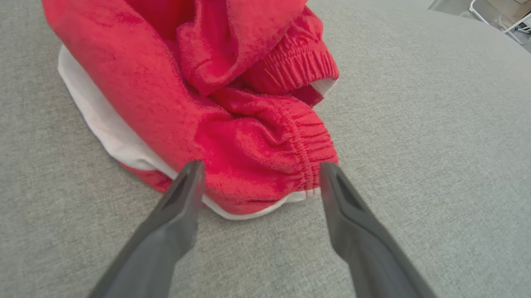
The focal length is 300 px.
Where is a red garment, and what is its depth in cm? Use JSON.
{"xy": [179, 68], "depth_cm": 12.8}
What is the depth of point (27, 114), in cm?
15.0
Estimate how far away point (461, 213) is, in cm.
20.4
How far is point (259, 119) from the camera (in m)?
0.13
